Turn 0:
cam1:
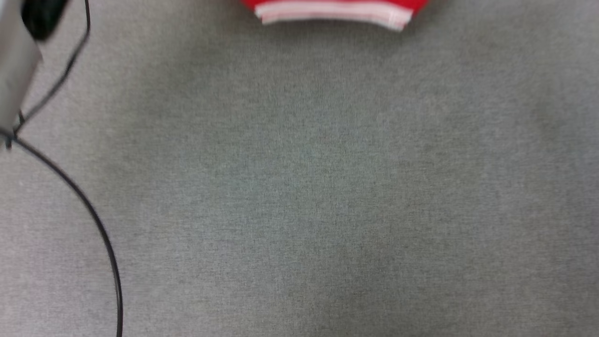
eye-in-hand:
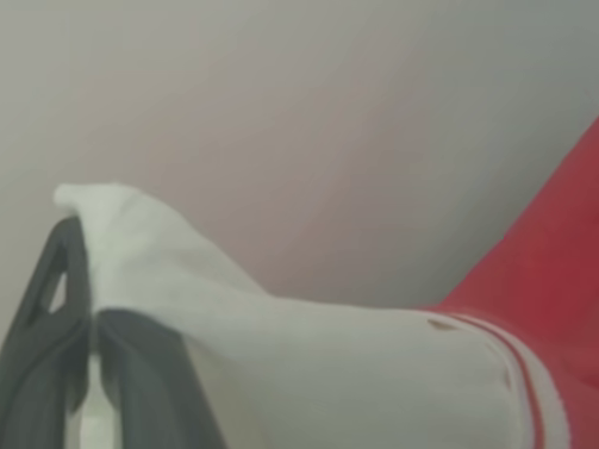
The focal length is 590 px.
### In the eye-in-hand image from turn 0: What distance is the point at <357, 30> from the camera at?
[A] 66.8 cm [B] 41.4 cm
B

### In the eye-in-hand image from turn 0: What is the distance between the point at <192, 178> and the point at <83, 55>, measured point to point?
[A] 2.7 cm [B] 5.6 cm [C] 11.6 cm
C

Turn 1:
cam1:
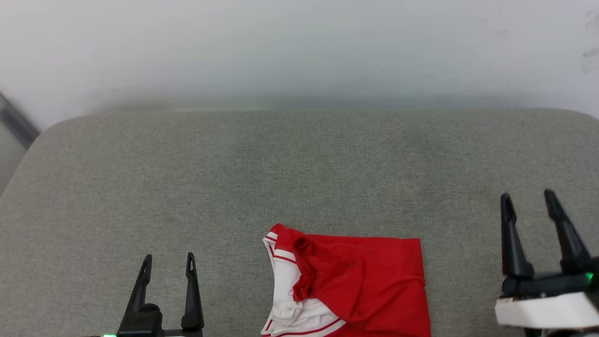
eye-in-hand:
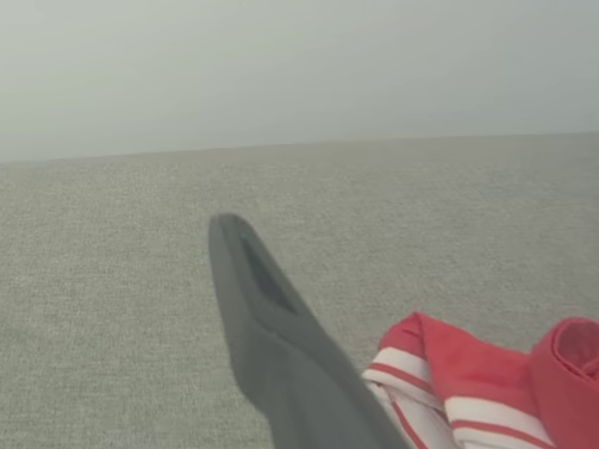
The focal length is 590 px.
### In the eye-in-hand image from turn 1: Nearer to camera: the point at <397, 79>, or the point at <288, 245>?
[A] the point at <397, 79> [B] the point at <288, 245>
B

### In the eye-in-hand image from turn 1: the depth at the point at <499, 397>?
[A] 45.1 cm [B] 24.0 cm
B

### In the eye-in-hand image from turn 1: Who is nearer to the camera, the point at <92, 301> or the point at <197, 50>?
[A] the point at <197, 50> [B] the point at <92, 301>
B

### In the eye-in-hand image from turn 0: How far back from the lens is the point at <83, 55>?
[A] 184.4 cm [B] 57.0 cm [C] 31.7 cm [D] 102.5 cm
C

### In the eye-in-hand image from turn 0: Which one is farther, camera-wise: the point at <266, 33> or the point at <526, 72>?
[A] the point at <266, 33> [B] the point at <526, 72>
B

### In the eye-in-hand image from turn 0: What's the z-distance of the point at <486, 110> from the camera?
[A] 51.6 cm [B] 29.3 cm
A

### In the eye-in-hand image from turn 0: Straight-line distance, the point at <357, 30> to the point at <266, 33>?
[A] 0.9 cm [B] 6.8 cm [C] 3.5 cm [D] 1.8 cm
B

